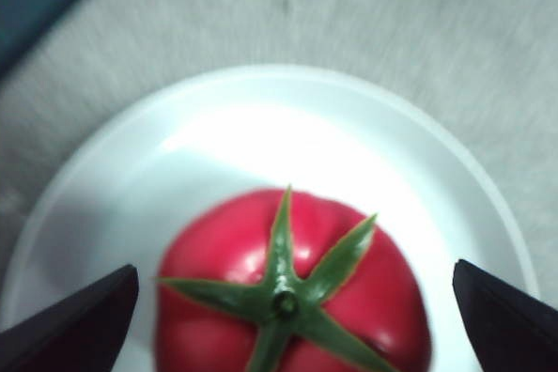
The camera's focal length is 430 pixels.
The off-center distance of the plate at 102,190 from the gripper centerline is 3.0 inches to the left.
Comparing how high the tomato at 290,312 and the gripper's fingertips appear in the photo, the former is lower.
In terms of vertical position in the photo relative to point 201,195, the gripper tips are further down.
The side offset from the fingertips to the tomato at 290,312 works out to 0.1 inches to the left.
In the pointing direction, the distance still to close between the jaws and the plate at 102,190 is 1.8 inches.
